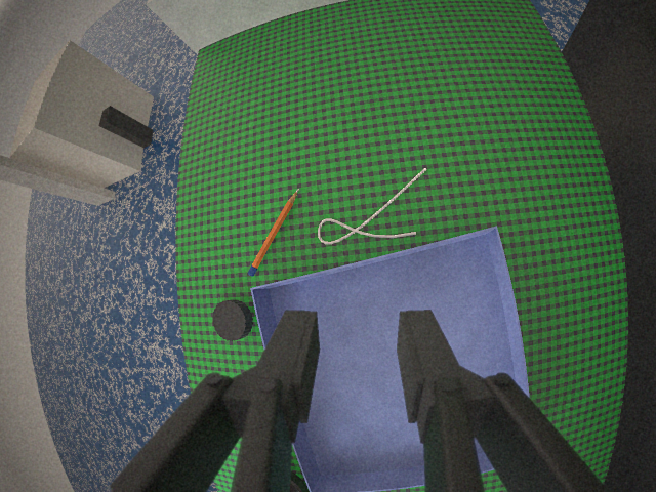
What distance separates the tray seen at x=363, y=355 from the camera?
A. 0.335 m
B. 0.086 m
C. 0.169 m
A.
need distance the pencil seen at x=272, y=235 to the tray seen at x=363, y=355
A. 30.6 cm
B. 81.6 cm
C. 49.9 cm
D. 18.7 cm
D.
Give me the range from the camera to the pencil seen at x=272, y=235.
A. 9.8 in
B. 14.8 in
B.
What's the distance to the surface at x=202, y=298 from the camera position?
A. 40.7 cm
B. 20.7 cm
A.
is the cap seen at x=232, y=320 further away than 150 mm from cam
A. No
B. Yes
B.
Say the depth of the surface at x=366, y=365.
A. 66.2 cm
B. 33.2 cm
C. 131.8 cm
B.
